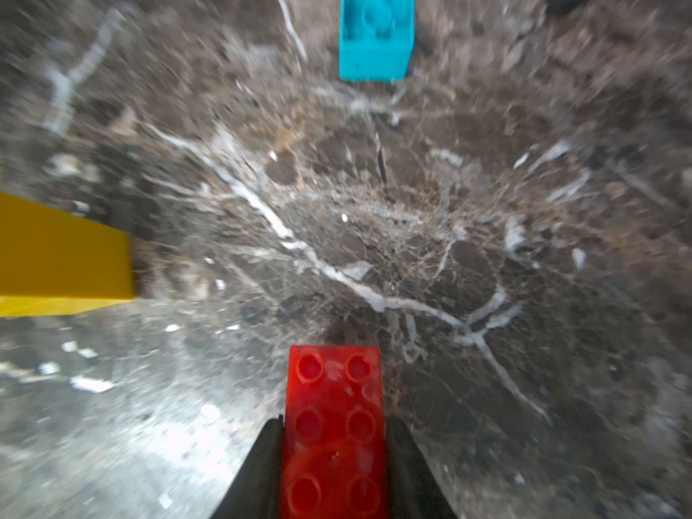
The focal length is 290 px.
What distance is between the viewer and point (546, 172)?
0.148 m

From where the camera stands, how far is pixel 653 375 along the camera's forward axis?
13.8 cm

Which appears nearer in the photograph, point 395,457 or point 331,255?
point 395,457

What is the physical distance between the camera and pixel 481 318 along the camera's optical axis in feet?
0.454

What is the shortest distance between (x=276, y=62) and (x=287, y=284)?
0.353 feet

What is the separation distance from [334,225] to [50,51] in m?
0.176

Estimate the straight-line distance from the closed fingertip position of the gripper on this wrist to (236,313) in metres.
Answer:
0.068

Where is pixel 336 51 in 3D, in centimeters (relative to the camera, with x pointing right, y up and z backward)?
(-0.6, 10.0, -15.3)

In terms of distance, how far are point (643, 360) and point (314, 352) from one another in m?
0.151

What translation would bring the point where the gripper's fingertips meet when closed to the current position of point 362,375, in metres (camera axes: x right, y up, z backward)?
(0.010, 0.018, 0.000)

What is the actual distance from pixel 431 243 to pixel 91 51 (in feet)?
0.658

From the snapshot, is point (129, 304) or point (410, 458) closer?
point (410, 458)

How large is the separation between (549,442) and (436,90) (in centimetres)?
16.2

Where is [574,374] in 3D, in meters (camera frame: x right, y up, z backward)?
(0.102, -0.048, -0.137)

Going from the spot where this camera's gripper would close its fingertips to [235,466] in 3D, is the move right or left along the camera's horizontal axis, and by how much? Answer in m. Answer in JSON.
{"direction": "left", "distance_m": 0.044}

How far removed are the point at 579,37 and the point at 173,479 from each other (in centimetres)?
28.0

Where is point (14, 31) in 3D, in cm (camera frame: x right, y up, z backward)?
(-18.0, 11.5, -14.9)

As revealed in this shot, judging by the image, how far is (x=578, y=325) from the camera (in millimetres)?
139

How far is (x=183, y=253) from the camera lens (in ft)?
0.450

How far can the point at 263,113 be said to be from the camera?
0.484ft

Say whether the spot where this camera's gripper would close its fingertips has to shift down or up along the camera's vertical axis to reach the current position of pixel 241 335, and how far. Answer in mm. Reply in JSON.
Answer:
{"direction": "up", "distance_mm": 20}

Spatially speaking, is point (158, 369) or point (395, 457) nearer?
point (395, 457)

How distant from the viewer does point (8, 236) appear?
0.087 meters

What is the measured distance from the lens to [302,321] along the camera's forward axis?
135 mm

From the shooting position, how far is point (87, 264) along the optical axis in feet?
0.363
